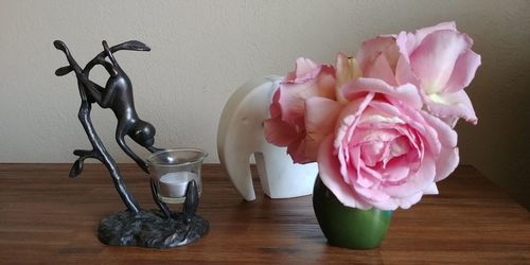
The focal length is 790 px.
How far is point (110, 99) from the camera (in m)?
0.90
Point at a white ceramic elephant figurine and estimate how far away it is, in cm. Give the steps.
Location: (254, 142)
Edge pixels: (235, 91), (281, 197)
Apparent size = √((281 - 235)² + (197 - 91)²) = 116 px
True size ≈ 14.5 cm
Distance = focal length × true size / apparent size = 790 × 14.5 / 116 = 98.8 cm
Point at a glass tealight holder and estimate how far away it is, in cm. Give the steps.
Location: (176, 172)
Edge pixels: (158, 196), (195, 148)
Apparent size = √((195 - 158)² + (196 - 148)²) = 61 px
True size ≈ 7.1 cm
Distance = focal length × true size / apparent size = 790 × 7.1 / 61 = 92.0 cm
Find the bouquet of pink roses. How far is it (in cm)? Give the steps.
Location: (380, 116)
Edge pixels: (293, 156), (479, 63)
Apparent size = √((479 - 293)² + (156 - 63)²) = 208 px
True size ≈ 20.9 cm
Distance = focal length × true size / apparent size = 790 × 20.9 / 208 = 79.4 cm
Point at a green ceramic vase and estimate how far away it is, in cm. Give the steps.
Location: (348, 221)
Edge pixels: (313, 201), (383, 239)
Apparent size = √((383 - 313)² + (239 - 201)²) = 80 px
True size ≈ 8.6 cm
Distance = focal length × true size / apparent size = 790 × 8.6 / 80 = 84.9 cm
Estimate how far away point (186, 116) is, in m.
1.26
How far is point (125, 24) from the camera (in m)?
1.22
